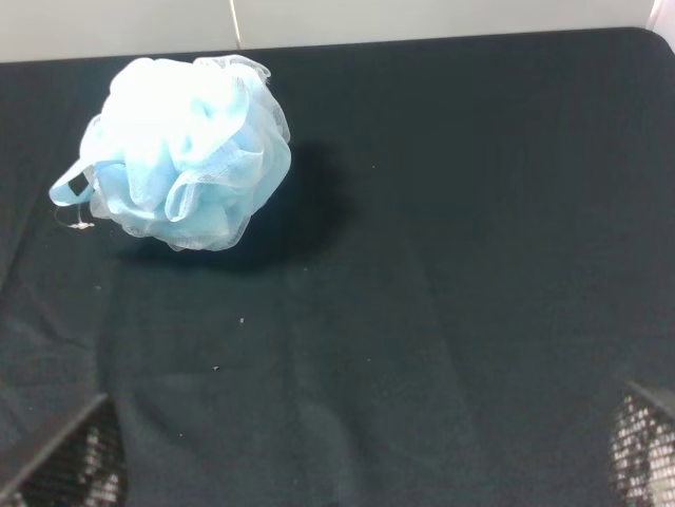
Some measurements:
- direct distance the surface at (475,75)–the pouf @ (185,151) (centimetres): 30.4
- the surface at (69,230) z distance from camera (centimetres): 48.8
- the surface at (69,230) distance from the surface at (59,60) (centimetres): 23.4
